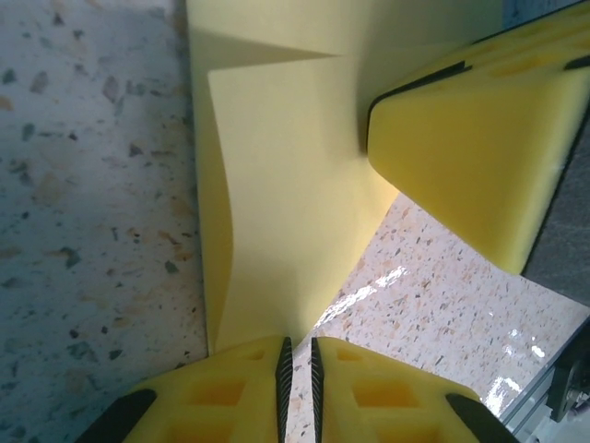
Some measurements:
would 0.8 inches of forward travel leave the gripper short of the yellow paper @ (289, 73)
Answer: No
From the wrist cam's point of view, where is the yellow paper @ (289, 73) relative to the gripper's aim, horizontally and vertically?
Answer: I'd say 0.1 inches left and 2.6 inches up.
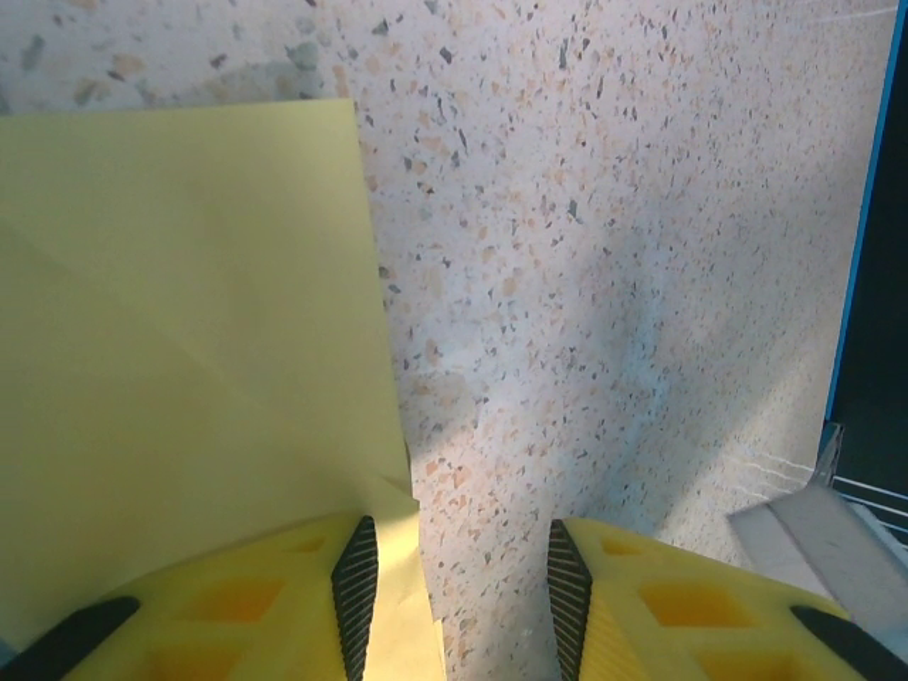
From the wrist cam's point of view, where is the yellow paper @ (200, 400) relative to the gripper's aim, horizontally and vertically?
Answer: I'd say 1.3 inches left and 1.3 inches up.
